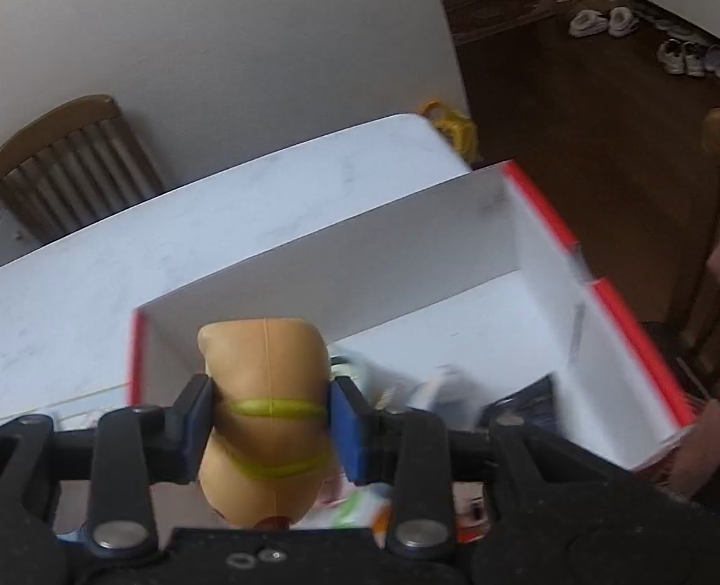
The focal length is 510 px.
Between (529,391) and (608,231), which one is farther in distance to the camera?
(608,231)

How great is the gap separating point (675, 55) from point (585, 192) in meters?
0.944

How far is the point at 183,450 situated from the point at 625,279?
1347 millimetres

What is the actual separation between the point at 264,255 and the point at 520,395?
189 millimetres

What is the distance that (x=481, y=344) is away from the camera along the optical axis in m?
0.370

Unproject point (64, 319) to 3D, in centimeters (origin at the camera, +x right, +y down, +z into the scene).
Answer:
(-34.9, 3.6, 53.7)

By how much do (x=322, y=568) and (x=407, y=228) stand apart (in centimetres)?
30.6

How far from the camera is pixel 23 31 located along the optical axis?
0.934m

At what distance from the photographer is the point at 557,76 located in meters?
1.883

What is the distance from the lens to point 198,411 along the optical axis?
114 millimetres

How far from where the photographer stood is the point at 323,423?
0.135 meters

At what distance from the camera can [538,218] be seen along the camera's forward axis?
30.1 centimetres

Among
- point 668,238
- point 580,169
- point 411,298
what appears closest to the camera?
point 411,298

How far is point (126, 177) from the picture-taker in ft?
4.031

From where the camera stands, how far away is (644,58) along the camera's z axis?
180.4 cm

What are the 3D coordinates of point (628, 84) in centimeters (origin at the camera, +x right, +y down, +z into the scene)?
(110.9, -79.8, 172.7)

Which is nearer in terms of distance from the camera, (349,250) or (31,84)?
(349,250)

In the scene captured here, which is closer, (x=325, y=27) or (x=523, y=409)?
(x=523, y=409)

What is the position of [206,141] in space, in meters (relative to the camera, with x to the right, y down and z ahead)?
(-0.407, -0.408, 1.293)

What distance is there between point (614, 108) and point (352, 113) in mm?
1053

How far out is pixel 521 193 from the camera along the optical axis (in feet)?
1.042

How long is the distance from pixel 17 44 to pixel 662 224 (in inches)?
70.69

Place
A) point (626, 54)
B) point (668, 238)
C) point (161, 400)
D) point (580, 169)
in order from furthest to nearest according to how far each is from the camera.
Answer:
point (626, 54) → point (580, 169) → point (668, 238) → point (161, 400)
